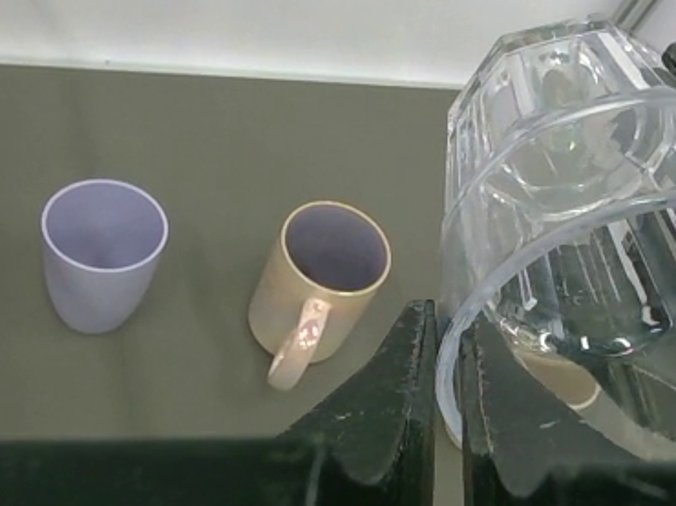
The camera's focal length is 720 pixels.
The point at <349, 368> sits 626 mm from the camera.
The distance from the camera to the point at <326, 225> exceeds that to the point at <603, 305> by 409 mm.
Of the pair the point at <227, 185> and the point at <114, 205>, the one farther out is the point at <227, 185>.
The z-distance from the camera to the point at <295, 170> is 745 mm.
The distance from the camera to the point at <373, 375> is 104 mm.
